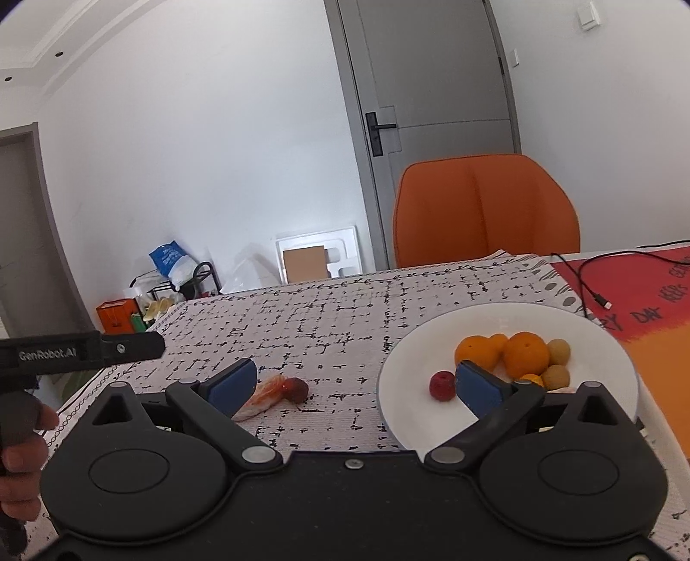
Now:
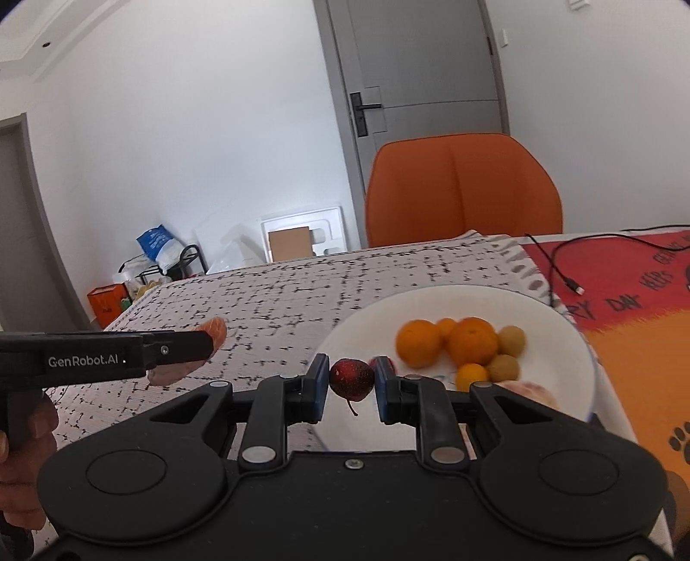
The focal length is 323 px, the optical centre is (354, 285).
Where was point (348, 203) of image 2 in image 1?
[363, 222]
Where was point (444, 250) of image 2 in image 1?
[478, 270]
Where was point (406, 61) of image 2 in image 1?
[419, 81]
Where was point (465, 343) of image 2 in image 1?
[522, 355]
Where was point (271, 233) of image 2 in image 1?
[285, 252]
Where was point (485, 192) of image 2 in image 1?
[506, 212]
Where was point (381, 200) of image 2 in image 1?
[408, 220]
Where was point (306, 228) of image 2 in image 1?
[321, 247]
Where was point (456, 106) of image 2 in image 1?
[469, 126]
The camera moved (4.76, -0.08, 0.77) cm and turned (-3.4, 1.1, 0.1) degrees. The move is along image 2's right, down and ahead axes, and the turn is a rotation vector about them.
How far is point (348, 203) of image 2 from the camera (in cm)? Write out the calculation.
Same point in image 1: (363, 222)
Lens distortion: small
With the camera's turn undone = (363, 222) rotated by (3.4, -1.1, -0.1) degrees = (357, 202)
Disparity in x = 357 - 348 = 9 px, too small to triangulate
Depth ≈ 168.9 cm
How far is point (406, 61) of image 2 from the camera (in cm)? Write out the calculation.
Same point in image 1: (419, 81)
Lens distortion: too large to triangulate
Depth ≈ 131.5 cm
